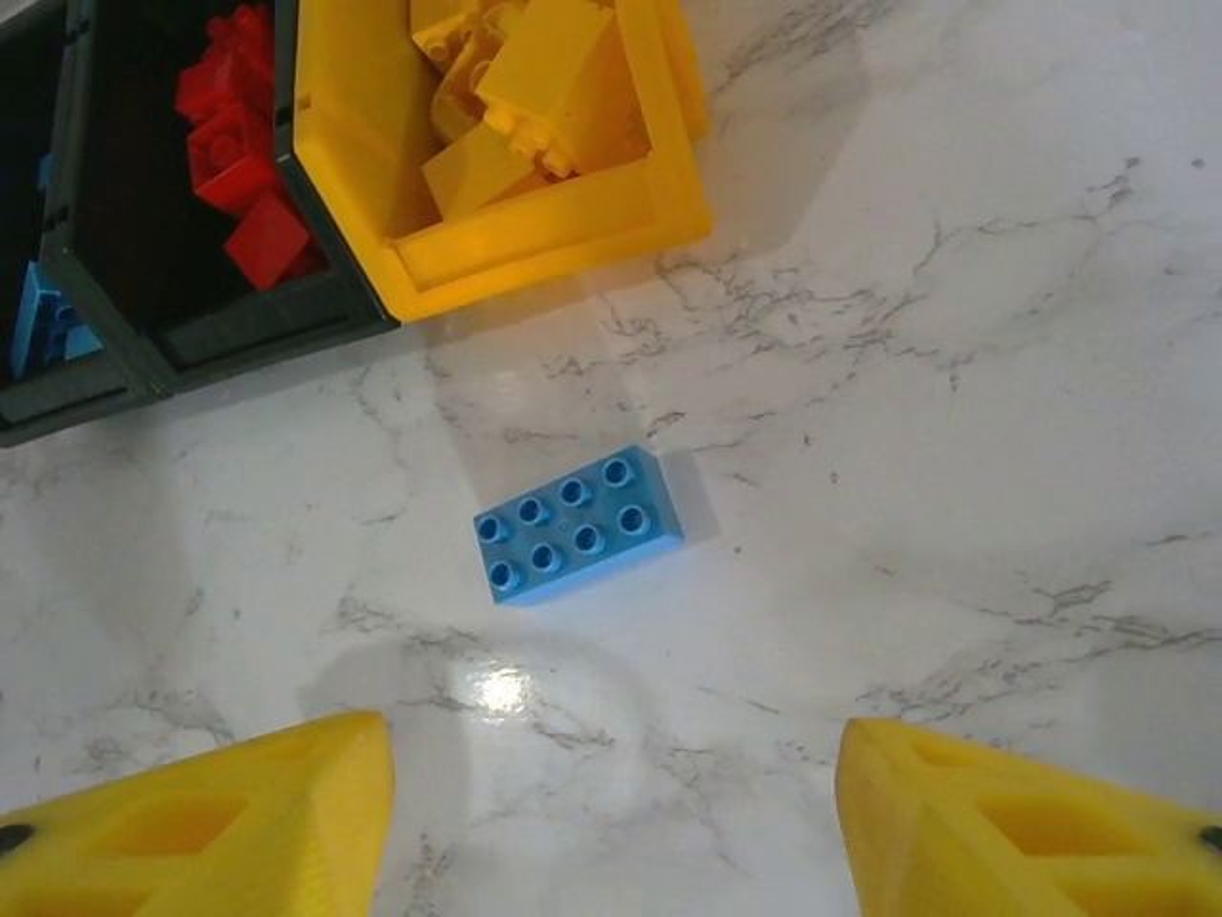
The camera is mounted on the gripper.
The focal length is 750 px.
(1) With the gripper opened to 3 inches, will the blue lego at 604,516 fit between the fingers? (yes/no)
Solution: yes
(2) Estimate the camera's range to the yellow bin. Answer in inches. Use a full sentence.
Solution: The range from the camera to the yellow bin is 10.0 inches.
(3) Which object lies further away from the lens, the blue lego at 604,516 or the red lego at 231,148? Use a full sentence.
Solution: Seen from the camera, of the blue lego at 604,516 and the red lego at 231,148 the further one is the red lego.
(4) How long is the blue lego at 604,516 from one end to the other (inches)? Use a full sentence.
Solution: The overall length of the blue lego at 604,516 works out to 2.5 inches.
